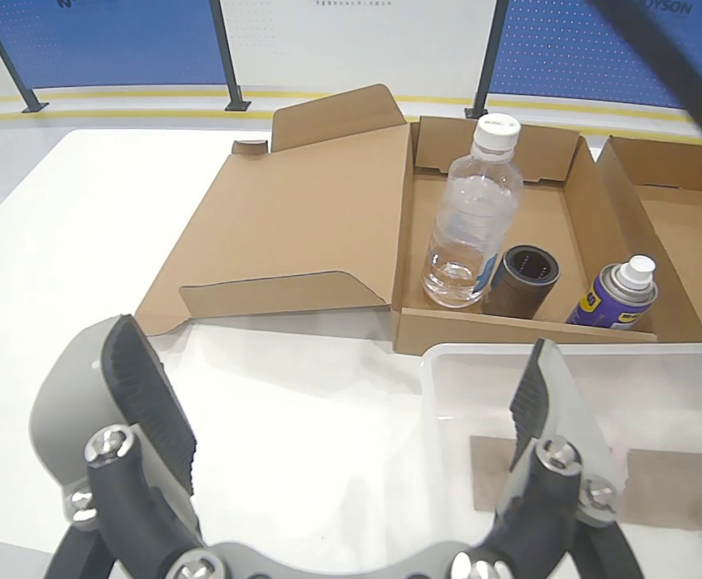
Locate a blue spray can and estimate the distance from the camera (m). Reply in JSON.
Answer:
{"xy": [616, 297], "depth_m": 0.296}

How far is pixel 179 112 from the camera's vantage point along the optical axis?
96.64 inches

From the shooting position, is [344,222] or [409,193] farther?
[409,193]

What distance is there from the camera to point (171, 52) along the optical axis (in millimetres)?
2336

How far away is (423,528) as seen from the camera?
0.893 ft

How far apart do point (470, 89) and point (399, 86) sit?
41.3 cm

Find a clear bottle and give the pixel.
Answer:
(472, 216)

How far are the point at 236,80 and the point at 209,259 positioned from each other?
2429 mm

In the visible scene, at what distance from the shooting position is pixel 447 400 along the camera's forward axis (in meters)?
0.320

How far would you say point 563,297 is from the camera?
41.5cm

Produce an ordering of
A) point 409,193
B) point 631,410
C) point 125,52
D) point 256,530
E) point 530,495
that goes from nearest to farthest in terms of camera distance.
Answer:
point 530,495, point 256,530, point 631,410, point 409,193, point 125,52

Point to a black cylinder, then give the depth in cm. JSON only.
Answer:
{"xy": [523, 280], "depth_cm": 33.6}

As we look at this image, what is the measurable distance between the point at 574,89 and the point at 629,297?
8.248ft

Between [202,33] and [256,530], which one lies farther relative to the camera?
[202,33]

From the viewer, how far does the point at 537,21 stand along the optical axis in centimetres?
204.3

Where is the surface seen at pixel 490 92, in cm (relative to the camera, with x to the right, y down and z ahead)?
(81.8, -115.3, 233.9)

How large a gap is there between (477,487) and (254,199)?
0.403 metres

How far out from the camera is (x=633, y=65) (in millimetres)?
2126

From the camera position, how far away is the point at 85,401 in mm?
84

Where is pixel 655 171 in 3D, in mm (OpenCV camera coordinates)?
(407, -159, 523)
